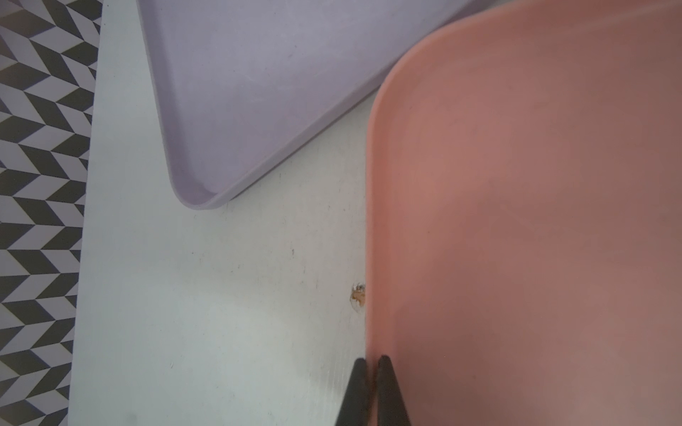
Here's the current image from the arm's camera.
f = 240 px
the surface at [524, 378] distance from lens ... 8.5 cm.
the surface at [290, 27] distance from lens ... 14.0 cm.
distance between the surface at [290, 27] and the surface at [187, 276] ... 18.0 cm.
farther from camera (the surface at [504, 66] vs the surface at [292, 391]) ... The surface at [292, 391].
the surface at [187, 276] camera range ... 18.7 cm.
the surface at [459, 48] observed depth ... 9.3 cm.
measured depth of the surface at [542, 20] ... 8.4 cm.
